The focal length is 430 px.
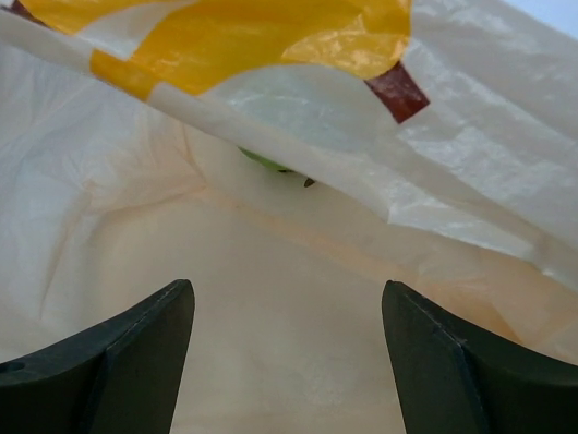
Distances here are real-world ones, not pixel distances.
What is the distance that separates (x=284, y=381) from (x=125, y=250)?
0.145 m

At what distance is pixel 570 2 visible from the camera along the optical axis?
0.235 meters

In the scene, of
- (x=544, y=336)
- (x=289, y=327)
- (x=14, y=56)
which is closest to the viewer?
(x=544, y=336)

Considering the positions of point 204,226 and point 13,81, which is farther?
point 13,81

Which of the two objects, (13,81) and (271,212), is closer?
(271,212)

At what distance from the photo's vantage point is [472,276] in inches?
7.90

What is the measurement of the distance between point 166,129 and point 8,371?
10.54 inches

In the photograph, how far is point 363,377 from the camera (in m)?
0.195

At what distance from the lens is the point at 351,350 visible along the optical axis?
20.3 cm

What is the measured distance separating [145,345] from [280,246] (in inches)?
5.83

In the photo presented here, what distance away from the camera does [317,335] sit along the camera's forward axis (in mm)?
213

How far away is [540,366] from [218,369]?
18.1 centimetres

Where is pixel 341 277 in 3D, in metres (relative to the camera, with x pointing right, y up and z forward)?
(0.028, -0.032, 0.224)

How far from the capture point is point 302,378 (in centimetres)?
20.6

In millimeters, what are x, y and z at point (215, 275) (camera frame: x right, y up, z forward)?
(-44, -35, 253)

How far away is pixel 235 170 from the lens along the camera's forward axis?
11.13 inches

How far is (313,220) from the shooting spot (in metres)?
0.245

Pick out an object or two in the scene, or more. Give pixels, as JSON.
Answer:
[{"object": "green fruit", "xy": [268, 163]}]
